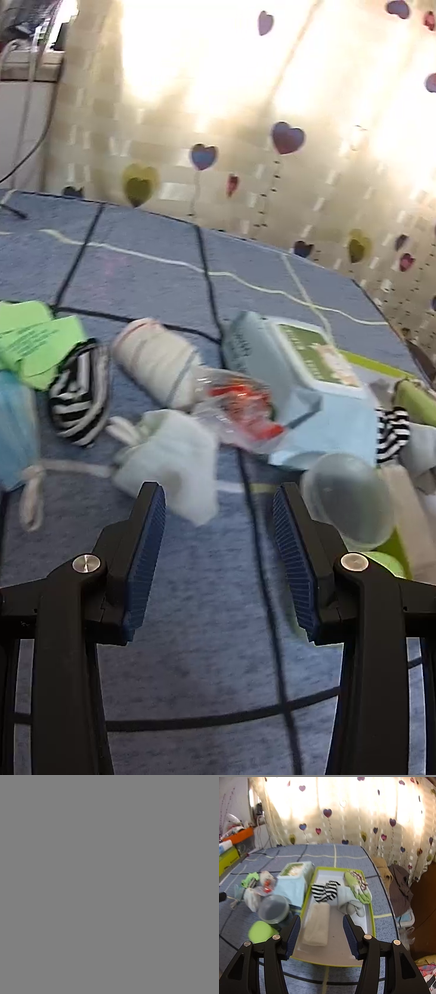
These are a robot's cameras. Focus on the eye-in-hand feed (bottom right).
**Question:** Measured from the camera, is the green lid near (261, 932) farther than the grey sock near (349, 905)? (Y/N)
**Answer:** N.

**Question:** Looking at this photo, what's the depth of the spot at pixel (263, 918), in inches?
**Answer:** 6.6 in.

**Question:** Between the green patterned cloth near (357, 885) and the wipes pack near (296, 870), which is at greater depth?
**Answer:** The wipes pack.

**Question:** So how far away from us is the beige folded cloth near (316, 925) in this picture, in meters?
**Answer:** 0.197 m.

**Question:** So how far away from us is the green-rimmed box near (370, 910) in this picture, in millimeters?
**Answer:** 216 mm.

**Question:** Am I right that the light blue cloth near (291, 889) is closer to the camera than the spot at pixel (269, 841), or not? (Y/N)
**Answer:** Y.

